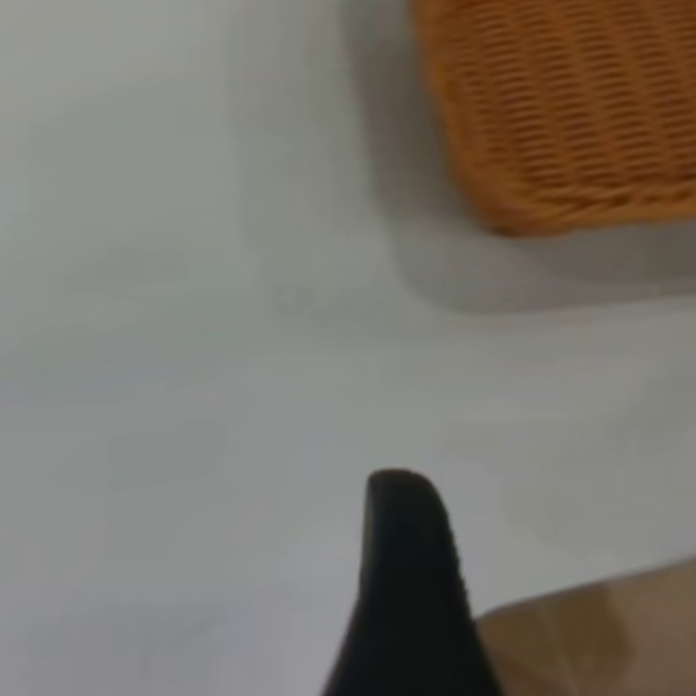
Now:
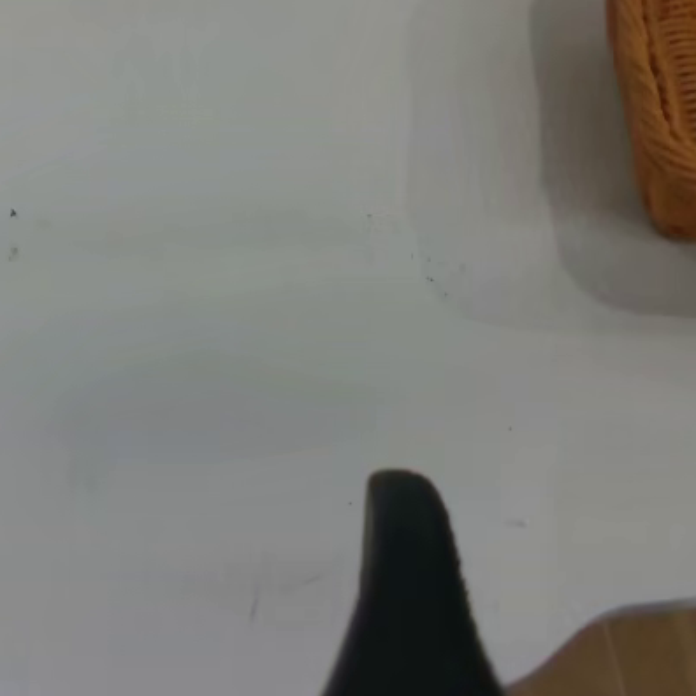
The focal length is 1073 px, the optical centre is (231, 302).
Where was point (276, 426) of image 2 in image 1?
[143, 483]
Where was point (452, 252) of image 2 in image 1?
[293, 275]
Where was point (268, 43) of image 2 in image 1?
[82, 74]
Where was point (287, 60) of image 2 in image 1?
[105, 91]
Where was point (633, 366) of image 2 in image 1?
[475, 367]
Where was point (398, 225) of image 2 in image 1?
[237, 255]
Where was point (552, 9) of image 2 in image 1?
[362, 3]
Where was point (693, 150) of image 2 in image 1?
[501, 172]
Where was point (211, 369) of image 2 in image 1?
[71, 435]
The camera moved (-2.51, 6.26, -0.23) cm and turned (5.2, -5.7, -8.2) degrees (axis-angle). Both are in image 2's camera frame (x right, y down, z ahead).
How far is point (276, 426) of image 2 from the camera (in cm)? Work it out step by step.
In image 1: (143, 483)
Lens distortion: small
Corrected for the turn = (143, 483) rotated by (-5.2, 5.7, 8.2) degrees = (217, 577)
Disparity in y = 577 − 426 = 151 px
Pixels from centre = 577 − 302 = 275 px
Depth = (focal length × move down − pixels from centre × move ahead) / disparity = (1073 × 6.26 − 275 × (-0.23)) / 151 = (6716.98 − (-63.25)) / 151 = 6780.23 / 151 = 44.9 cm
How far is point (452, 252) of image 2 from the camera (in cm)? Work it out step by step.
In image 1: (293, 275)
Lens distortion: small
Corrected for the turn = (293, 275) rotated by (-5.2, 5.7, 8.2) degrees = (397, 389)
Disparity in y = 389 − 252 = 137 px
Pixels from centre = 389 − 302 = 87 px
Depth = (focal length × move down − pixels from centre × move ahead) / disparity = (1073 × 6.26 − 87 × (-0.23)) / 137 = (6716.98 − (-20.01)) / 137 = 6736.99 / 137 = 49.2 cm
